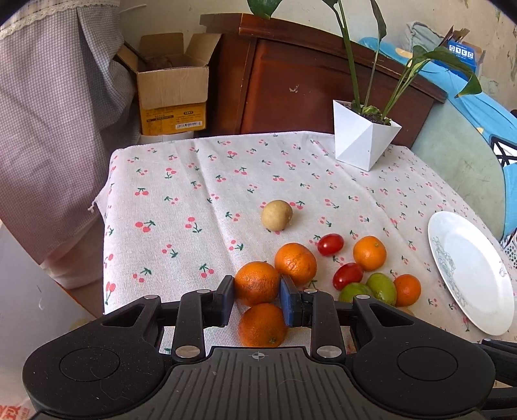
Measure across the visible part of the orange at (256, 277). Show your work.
True size ≈ 2.6 cm
Endpoints: (254, 261), (260, 303)
Apparent size = sqrt((260 - 254)^2 + (303 - 261)^2) = 42 px
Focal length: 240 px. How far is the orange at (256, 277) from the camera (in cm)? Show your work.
Depth = focal length * true size / apparent size = 240 * 2.6 / 42 = 14.9 cm
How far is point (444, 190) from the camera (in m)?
0.372
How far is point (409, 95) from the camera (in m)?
0.364
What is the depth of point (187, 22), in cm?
45.1
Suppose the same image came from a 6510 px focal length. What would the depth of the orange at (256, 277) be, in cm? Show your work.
Depth = focal length * true size / apparent size = 6510 * 2.6 / 42 = 403.0 cm
